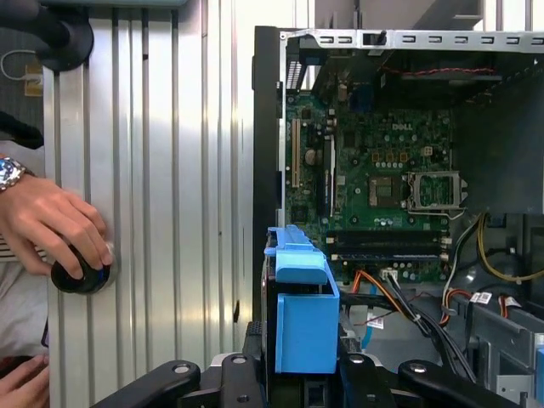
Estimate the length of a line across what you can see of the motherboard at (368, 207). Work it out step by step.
Actual span ≈ 20.1 cm
Edge pixels: (367, 269), (371, 112)
Apparent span = sqrt((371 - 367)^2 + (269 - 112)^2) = 157 px
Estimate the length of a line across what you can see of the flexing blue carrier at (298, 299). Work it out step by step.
Actual span ≈ 2.0 cm
Edge pixels: (277, 302), (338, 296)
Apparent span = sqrt((338 - 277)^2 + (302 - 296)^2) = 61 px
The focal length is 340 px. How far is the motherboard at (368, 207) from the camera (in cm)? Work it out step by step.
Distance = focal length * actual span / apparent span = 340 * 20.1 / 157 = 43.5 cm
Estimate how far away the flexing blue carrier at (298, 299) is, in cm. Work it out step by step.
Distance = focal length * actual span / apparent span = 340 * 2.0 / 61 = 11.1 cm
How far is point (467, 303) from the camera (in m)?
0.386
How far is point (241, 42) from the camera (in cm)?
45.2
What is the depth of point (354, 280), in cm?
40.1
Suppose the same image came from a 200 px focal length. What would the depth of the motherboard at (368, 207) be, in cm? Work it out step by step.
Distance = focal length * actual span / apparent span = 200 * 20.1 / 157 = 25.6 cm
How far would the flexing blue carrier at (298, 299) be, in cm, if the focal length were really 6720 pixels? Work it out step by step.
Distance = focal length * actual span / apparent span = 6720 * 2.0 / 61 = 220.3 cm
